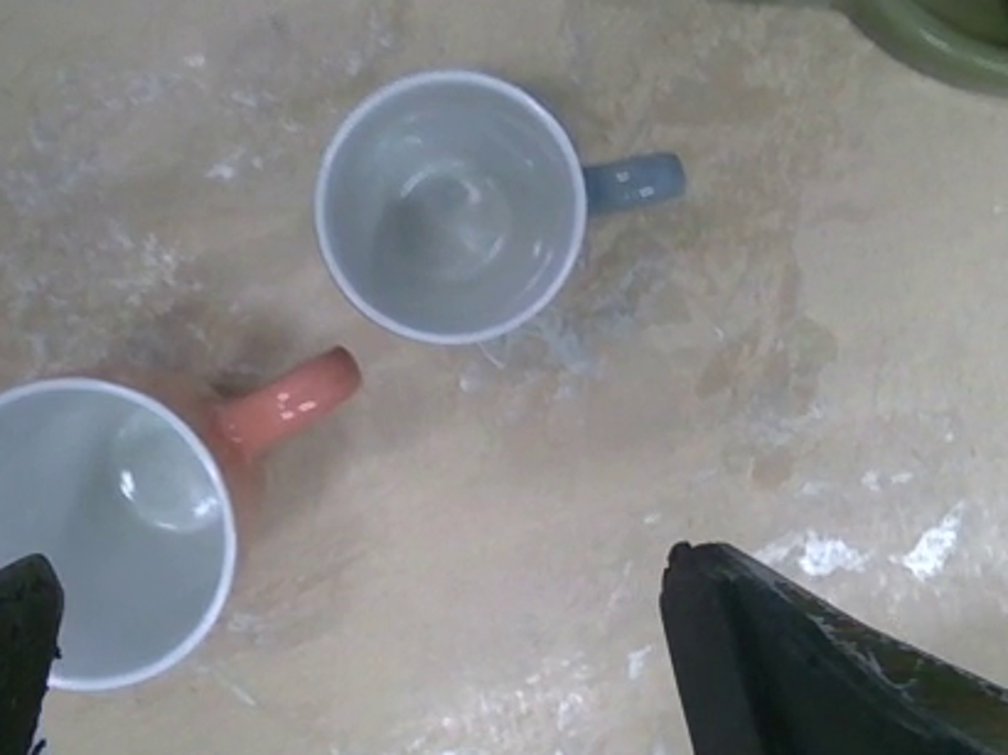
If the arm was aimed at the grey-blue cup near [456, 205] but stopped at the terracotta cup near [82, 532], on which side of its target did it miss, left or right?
left
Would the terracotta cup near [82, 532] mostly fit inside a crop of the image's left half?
yes
